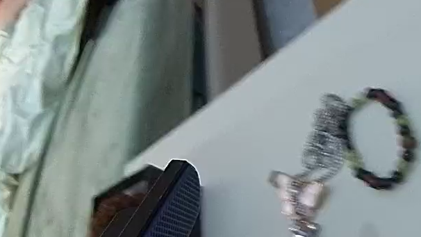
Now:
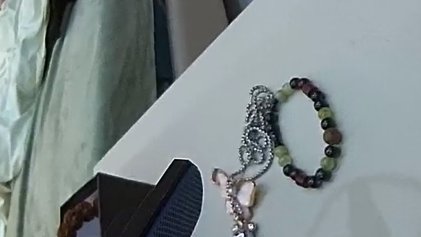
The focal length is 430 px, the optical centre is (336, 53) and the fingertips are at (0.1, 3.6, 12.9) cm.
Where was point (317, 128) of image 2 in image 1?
[392, 135]
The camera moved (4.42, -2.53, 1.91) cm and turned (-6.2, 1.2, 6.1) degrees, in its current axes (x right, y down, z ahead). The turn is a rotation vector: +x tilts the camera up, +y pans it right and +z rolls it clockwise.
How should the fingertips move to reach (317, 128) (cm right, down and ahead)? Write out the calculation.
Same point in image 1: (392, 135)
Lens distortion: small
With the camera's turn undone = (392, 135) rotated by (6.2, -1.2, -6.1) degrees = (388, 82)
Disparity in x = 388 − 317 = 71 px
Pixels from centre = 388 − 336 = 52 px
Depth = (focal length × move right − pixels from centre × move ahead) / disparity = (430 × 4.42 − 52 × 1.91) / 71 = (1900.6 − 99.32) / 71 = 1801.28 / 71 = 25.4 cm
Right of the camera = (x − centre x) × depth / focal length = (317 − 336) × 25.4 / 430 = -1.1 cm
Down from the camera = (y − centre y) × depth / focal length = (128 − 53) × 25.4 / 430 = 4.4 cm
Offset = (right, down, depth) − fingertips = (-1.1, 4.4, 25.4) − (0.1, 3.6, 12.9) = (-1.2, 0.8, 12.5) cm
Is that point where the fingertips would close? no
